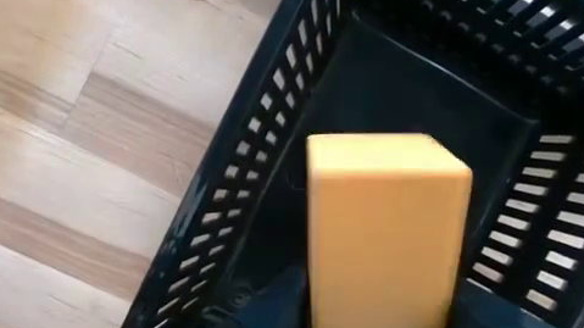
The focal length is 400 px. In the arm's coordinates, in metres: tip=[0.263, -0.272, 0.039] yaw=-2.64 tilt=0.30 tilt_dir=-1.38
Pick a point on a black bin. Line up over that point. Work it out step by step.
Black bin: pixel (568, 127)
Spot straight below the gripper: (370, 280)
Gap right in the image ≈ 0.075 m
Gap up in the image ≈ 0.048 m
Image right, in the arm's axes = (cos(yaw), sin(yaw)) = (cos(-2.64), sin(-2.64)) = (-0.877, -0.481)
Image up, in the arm's axes = (-sin(yaw), cos(yaw)) = (0.481, -0.877)
Move = gap right * image right + gap up * image up = 0.075 * (-0.877, -0.481) + 0.048 * (0.481, -0.877) = (-0.043, -0.078) m
Goal = tip + move = (0.263, -0.272) + (-0.043, -0.078) = (0.220, -0.350) m
Length of the move = sqrt((-0.043)^2 + (-0.078)^2) = 0.089 m
Already lined up (within 0.02 m)? 0.089 >= 0.02, so no
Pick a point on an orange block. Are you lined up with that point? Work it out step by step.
Orange block: pixel (383, 267)
Spot straight below the gripper: (370, 280)
Gap right in the image ≈ -0.003 m
Gap up in the image ≈ 0.011 m
Image right, in the arm's axes = (cos(yaw), sin(yaw)) = (cos(-2.64), sin(-2.64)) = (-0.877, -0.481)
Image up, in the arm's axes = (-sin(yaw), cos(yaw)) = (0.481, -0.877)
Move = gap right * image right + gap up * image up = -0.003 * (-0.877, -0.481) + 0.011 * (0.481, -0.877) = (0.008, -0.008) m
Goal = tip + move = (0.263, -0.272) + (0.008, -0.008) = (0.271, -0.280) m
Length of the move = sqrt(0.008^2 + (-0.008)^2) = 0.011 m
Lined up (within 0.02 m)? 0.011 < 0.02, so yes
